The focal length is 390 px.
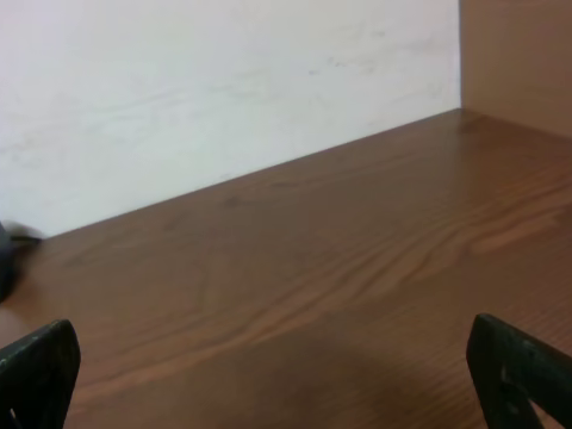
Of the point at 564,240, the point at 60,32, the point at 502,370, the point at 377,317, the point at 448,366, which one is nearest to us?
the point at 502,370

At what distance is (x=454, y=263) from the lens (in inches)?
14.35

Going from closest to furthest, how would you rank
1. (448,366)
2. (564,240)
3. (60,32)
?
(448,366) → (564,240) → (60,32)

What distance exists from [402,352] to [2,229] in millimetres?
518

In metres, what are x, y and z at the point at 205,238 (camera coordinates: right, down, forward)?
(-0.102, 0.031, 0.483)

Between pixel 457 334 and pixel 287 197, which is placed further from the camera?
pixel 287 197

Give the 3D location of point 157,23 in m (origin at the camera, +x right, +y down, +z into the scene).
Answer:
(-0.170, -0.254, 0.502)

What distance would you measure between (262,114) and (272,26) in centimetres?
12.6

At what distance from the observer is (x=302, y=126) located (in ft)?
2.073

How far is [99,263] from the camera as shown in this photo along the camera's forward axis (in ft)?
1.555

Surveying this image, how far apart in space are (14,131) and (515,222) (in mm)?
616

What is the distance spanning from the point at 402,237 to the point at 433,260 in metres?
0.048

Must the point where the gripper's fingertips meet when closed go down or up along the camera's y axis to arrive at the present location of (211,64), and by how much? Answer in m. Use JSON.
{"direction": "up", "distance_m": 0.248}

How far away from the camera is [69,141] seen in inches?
20.60

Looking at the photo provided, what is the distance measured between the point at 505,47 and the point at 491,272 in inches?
16.62

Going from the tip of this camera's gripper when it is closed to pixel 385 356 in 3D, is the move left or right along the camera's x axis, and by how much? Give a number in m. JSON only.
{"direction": "right", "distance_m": 0.078}

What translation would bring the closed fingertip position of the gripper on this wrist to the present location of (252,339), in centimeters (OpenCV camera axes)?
(-2.4, 7.1, 23.2)

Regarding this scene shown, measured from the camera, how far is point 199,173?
606 millimetres

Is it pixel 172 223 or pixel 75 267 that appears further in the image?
pixel 172 223

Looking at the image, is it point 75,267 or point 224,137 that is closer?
point 75,267

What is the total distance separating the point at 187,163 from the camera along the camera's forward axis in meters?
0.593

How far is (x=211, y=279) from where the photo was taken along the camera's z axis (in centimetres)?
40.8

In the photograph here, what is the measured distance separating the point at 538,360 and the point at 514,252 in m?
0.333

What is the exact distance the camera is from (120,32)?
1.612 feet

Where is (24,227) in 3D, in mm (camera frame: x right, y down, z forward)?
(-387, 18, 550)

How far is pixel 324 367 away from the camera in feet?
0.954

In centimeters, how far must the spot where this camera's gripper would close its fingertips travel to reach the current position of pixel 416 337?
23.9
